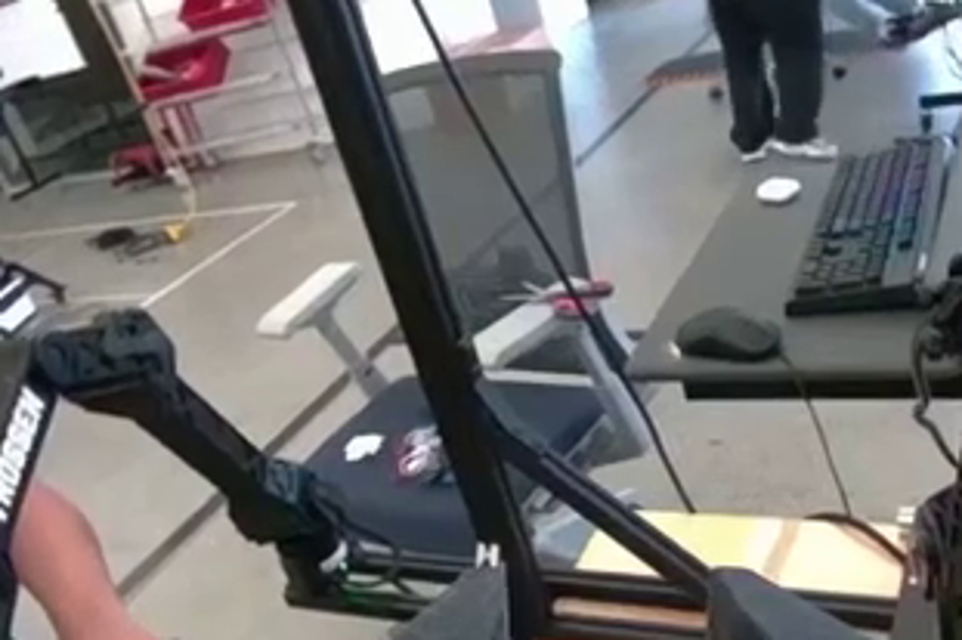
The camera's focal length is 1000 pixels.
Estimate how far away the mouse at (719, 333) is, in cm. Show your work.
Physical span ~ 11.2 cm
Edges: (675, 333), (777, 333)
Span in pixels = 777 - 675 = 102 px
Depth = focal length * physical span / span in pixels = 1000 * 11.2 / 102 = 109.8 cm
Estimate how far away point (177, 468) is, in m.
3.181
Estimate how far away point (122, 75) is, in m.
5.775
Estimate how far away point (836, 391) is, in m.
1.029
